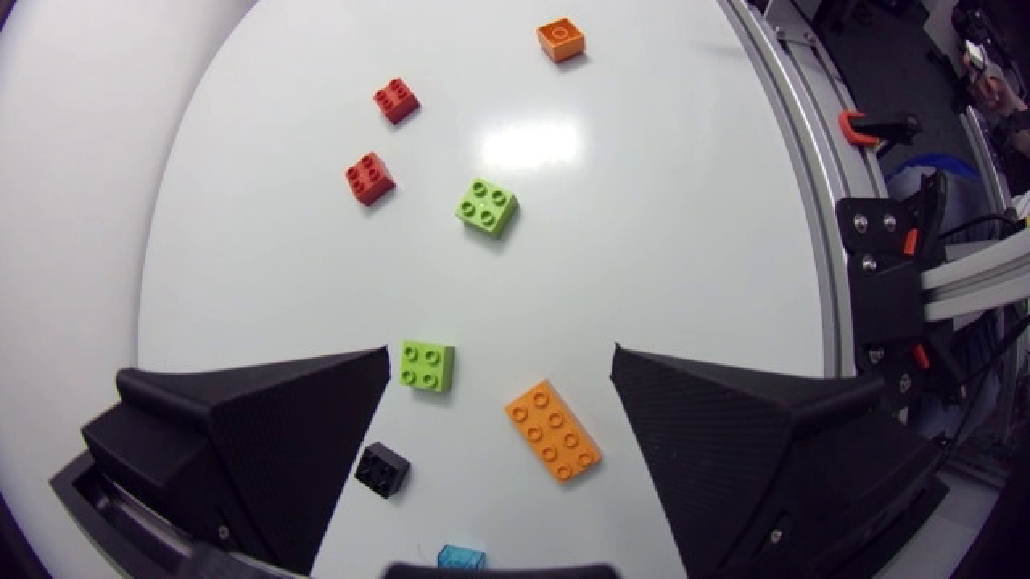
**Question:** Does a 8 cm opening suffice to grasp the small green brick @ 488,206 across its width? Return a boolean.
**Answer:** True

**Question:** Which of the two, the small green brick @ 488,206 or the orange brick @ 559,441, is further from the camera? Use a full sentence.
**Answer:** Of the small green brick @ 488,206 and the orange brick @ 559,441, the more distant from the viewpoint is the small green brick.

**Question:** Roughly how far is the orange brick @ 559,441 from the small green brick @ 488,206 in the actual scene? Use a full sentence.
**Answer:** A straight line from the orange brick @ 559,441 to the small green brick @ 488,206 would be 16.1 cm long.

